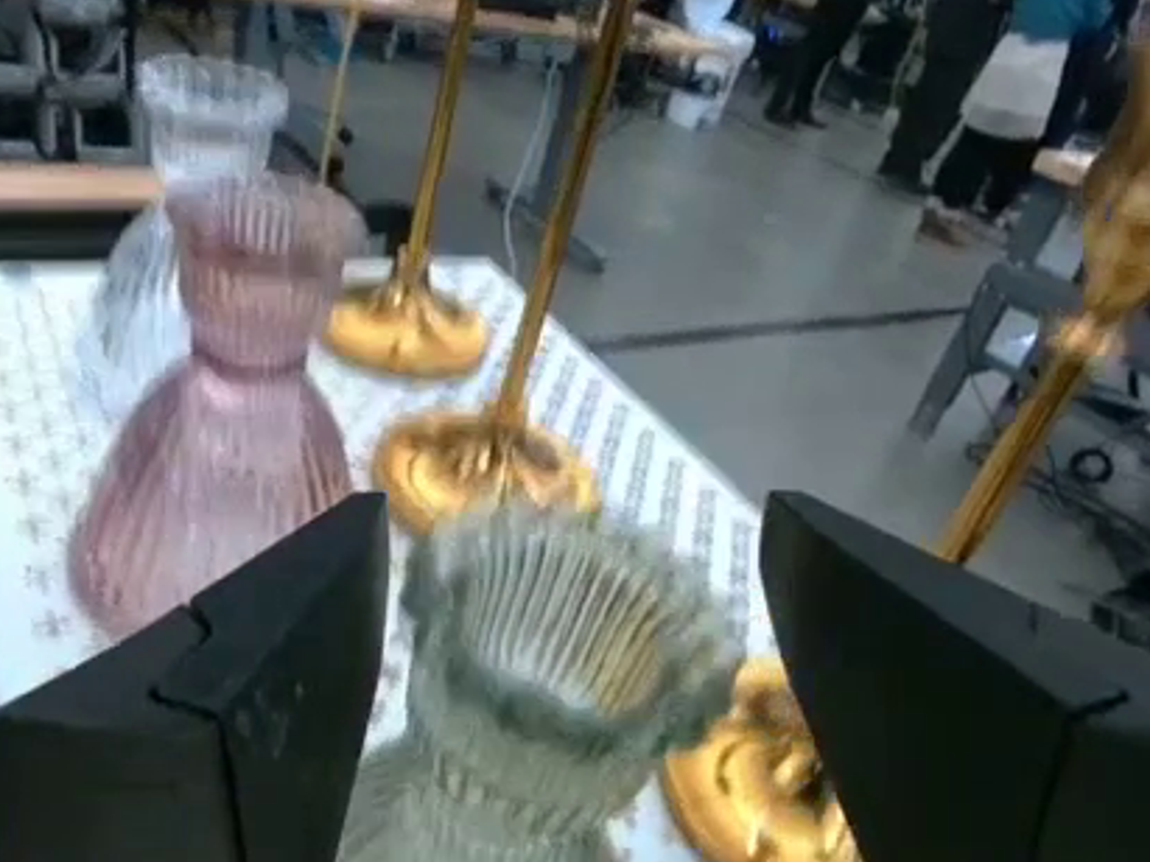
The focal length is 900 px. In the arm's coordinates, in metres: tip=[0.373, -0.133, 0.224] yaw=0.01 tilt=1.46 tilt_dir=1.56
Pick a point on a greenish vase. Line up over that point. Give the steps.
Greenish vase: at (547, 661)
Spot straight below the gripper: (558, 563)
Gap right in the picture ≈ 0.000 m
Gap up in the picture ≈ -0.006 m
Picture right, in the arm's axes = (cos(yaw), sin(yaw)) = (cos(0.01), sin(0.01)) = (1.000, 0.010)
Picture up, in the arm's axes = (-sin(yaw), cos(yaw)) = (-0.010, 1.000)
Move = gap right * picture right + gap up * picture up = 0.000 * (1.000, 0.010) + (-0.006) * (-0.010, 1.000) = (0.000, -0.006) m
Target = tip + move = (0.373, -0.133) + (0.000, -0.006) = (0.373, -0.139) m
Distance to move = sqrt(0.000^2 + (-0.006)^2) = 0.006 m
Already lined up (within 0.02 m)? 0.006 < 0.02, so yes
